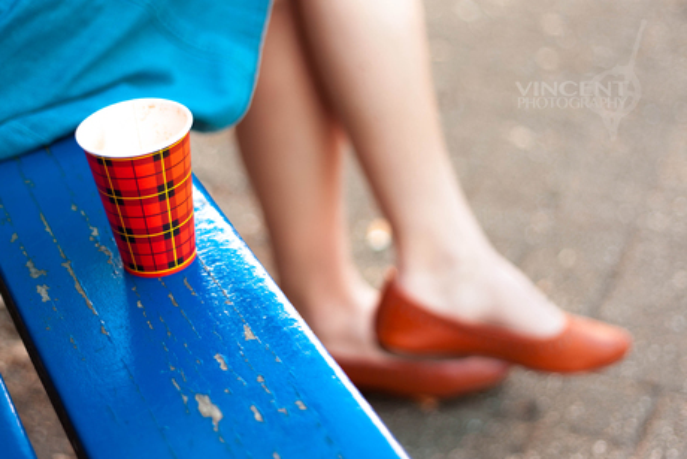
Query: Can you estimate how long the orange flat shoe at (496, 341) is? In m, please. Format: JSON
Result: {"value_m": 0.233}
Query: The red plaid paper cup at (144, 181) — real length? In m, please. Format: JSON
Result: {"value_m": 0.104}
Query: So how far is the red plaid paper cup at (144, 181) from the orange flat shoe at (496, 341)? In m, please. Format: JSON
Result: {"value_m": 0.462}
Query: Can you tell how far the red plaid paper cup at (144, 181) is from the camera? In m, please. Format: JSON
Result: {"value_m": 0.588}
